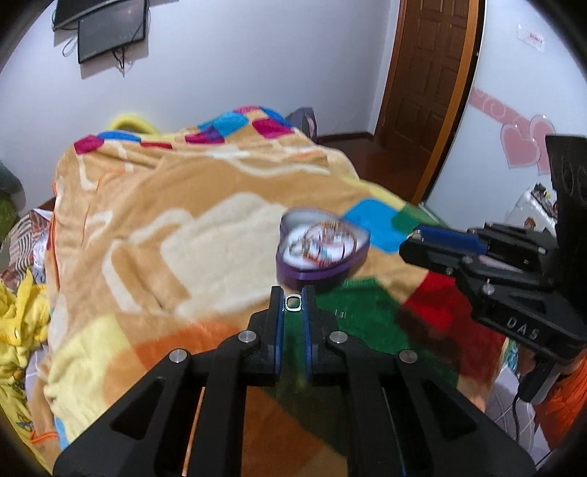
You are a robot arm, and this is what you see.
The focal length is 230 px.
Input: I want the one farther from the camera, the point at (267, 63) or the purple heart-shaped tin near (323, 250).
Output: The point at (267, 63).
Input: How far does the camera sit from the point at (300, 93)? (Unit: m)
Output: Approx. 1.425 meters.
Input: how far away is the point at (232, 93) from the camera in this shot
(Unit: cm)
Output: Approx. 118.1 centimeters.
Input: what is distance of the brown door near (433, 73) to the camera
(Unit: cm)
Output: Approx. 117.2 centimeters.
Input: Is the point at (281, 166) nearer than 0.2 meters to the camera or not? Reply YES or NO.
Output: NO.
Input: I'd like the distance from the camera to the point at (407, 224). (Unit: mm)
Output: Approx. 304 millimeters.
